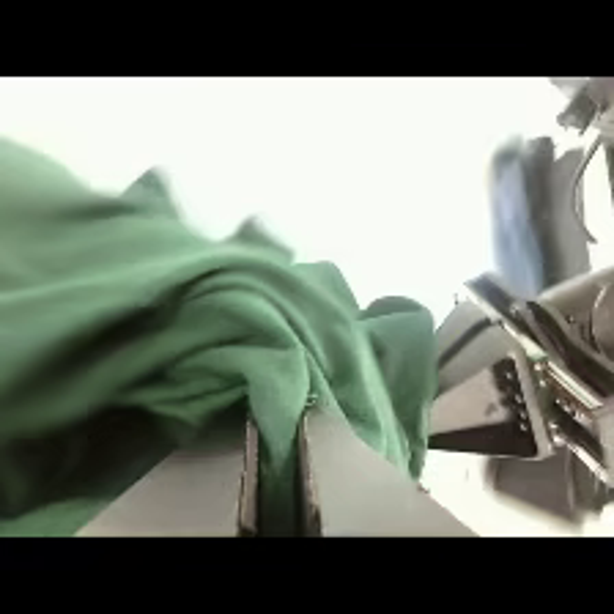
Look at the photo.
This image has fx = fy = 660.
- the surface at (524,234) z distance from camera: 0.686 metres
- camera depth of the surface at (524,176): 0.694 metres
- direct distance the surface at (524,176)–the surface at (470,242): 0.133 metres
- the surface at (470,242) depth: 0.621 metres
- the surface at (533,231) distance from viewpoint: 0.692 metres
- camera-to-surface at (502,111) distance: 0.688 metres
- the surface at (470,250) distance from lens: 0.619 metres
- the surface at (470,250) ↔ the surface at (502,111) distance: 0.176 metres
